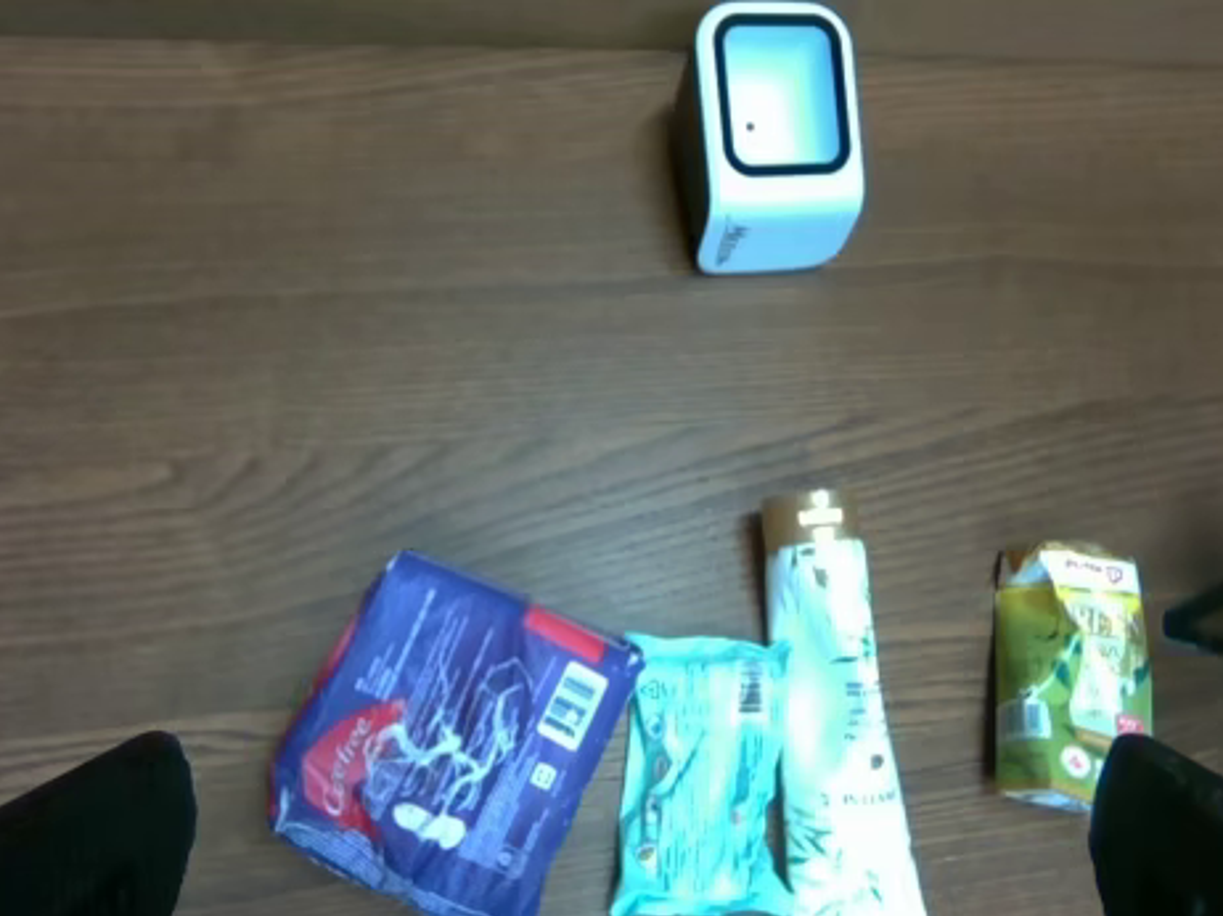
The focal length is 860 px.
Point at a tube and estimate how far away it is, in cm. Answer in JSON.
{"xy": [845, 811], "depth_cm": 38.9}
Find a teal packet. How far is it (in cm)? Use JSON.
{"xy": [697, 872], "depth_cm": 37.7}
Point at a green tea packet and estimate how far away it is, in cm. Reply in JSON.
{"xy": [1076, 689], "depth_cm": 41.8}
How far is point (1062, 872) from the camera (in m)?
0.433
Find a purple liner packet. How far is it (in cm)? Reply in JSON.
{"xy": [446, 742], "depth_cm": 34.3}
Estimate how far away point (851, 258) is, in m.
0.524
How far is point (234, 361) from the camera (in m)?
0.437
